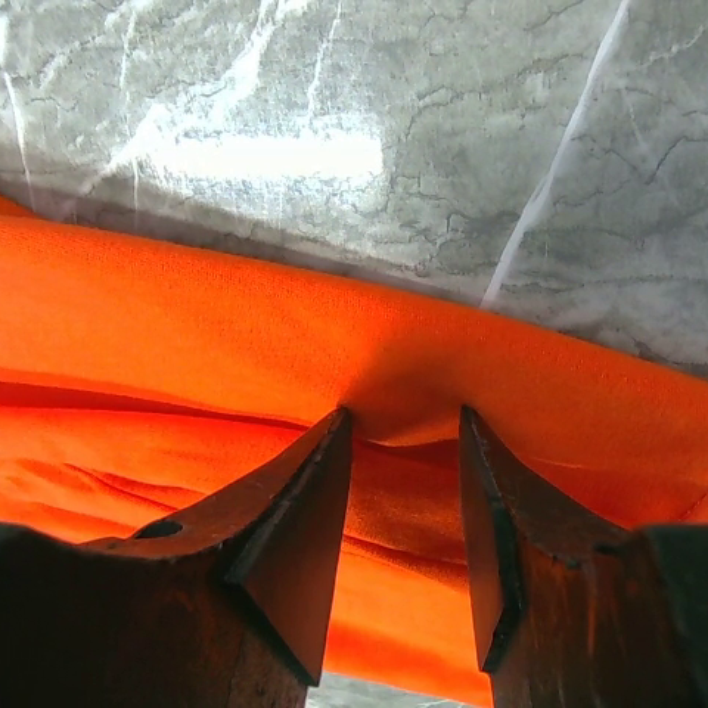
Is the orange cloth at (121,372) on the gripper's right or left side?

Left

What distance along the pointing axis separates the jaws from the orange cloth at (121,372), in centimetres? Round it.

1 cm

